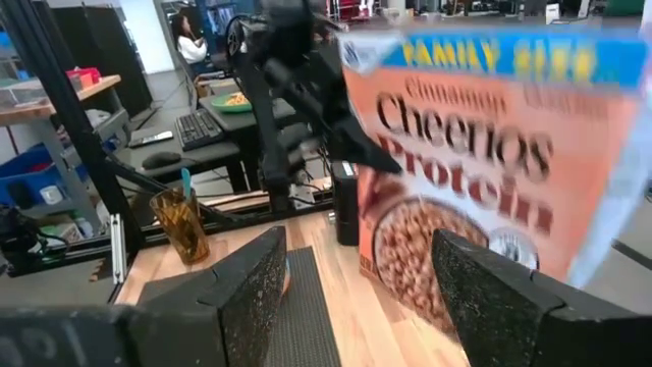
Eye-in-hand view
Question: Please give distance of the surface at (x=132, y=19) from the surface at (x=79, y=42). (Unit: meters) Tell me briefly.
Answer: About 1.36 m.

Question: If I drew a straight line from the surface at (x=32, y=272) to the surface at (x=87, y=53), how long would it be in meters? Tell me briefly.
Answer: Somewhere around 3.87 m.

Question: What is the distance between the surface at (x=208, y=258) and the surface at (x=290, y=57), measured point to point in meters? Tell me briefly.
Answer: Approximately 0.55 m.

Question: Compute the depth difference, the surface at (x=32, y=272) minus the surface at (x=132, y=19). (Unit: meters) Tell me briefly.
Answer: My estimate is -3.89 m.

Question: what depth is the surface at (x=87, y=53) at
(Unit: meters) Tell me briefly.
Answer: Maybe 3.64 m.

